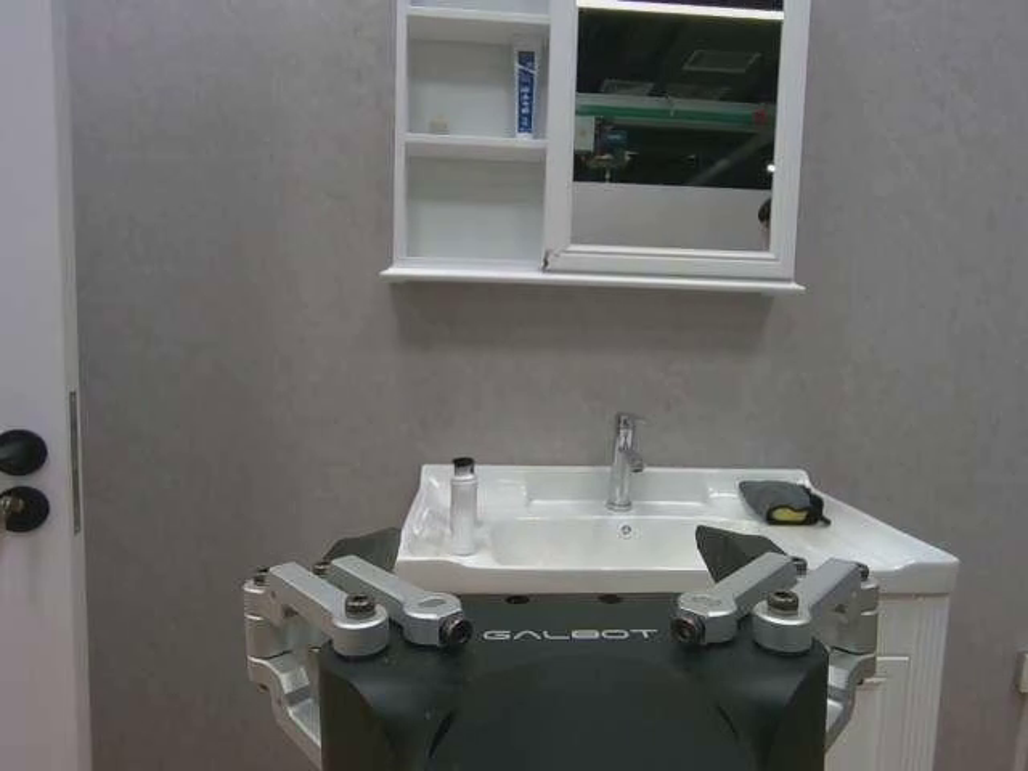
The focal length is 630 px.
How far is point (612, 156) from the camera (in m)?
1.169
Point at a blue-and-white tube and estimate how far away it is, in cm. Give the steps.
Pixel: (526, 90)
Endpoints: (528, 39), (528, 137)
Size in pixels = 137 - 39 = 98 px
Real size: about 17.5 cm
Distance = focal length * real size / size in pixels = 630 * 17.5 / 98 = 112.5 cm
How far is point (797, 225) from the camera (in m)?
1.289
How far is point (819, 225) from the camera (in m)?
1.292
